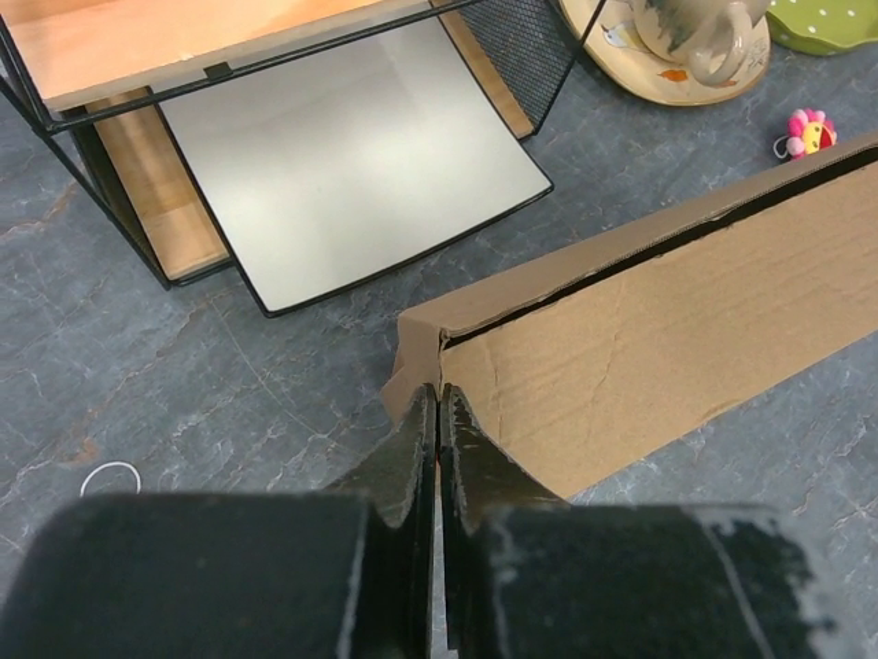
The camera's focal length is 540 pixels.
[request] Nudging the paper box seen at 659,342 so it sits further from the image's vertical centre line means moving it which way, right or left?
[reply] right
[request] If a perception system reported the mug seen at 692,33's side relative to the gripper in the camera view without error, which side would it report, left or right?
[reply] right
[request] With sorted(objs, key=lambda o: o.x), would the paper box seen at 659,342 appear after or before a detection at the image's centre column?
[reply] after
